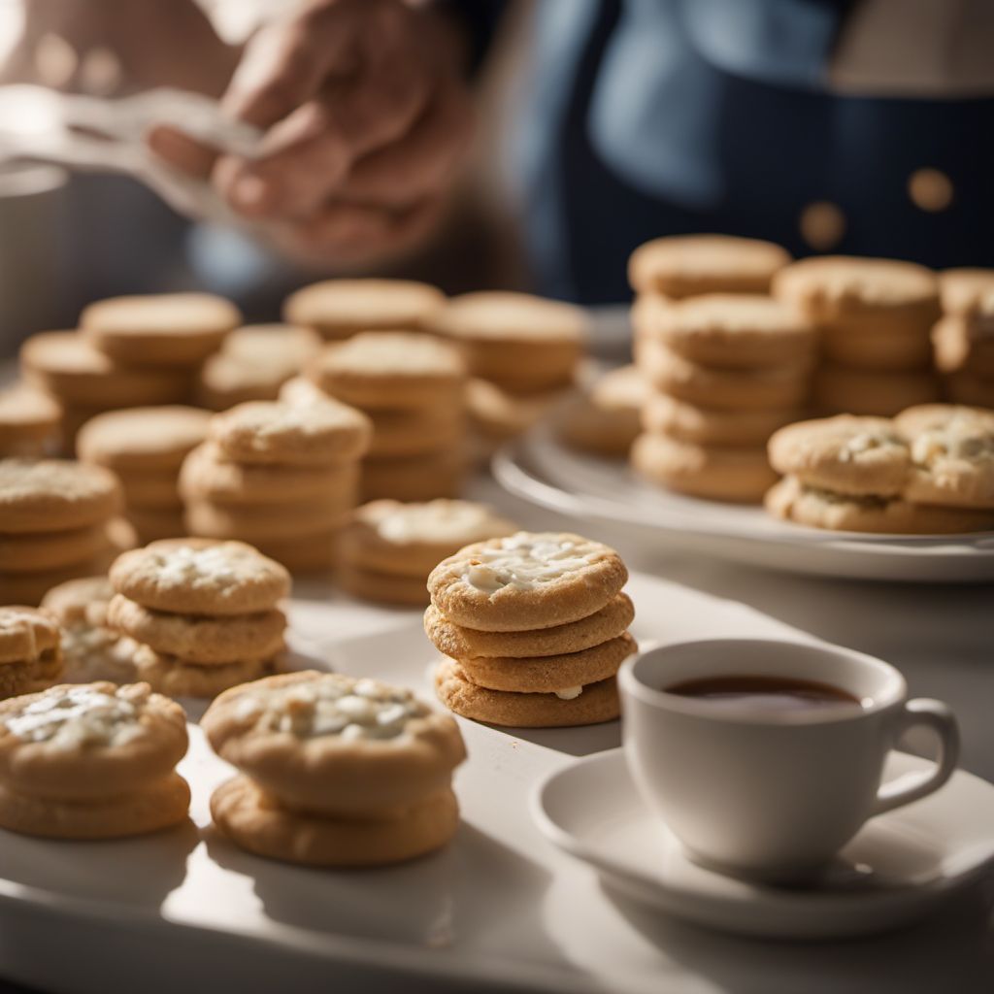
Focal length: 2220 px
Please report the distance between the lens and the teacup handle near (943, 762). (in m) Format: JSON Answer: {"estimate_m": 0.665}
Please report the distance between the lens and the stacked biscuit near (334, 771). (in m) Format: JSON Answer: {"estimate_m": 0.667}
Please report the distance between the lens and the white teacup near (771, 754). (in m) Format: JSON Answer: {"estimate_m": 0.642}
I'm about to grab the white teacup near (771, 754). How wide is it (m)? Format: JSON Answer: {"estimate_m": 0.069}
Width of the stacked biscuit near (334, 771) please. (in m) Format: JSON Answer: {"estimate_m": 0.075}
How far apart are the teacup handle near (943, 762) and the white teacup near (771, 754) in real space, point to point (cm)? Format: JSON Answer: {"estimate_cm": 5.9}
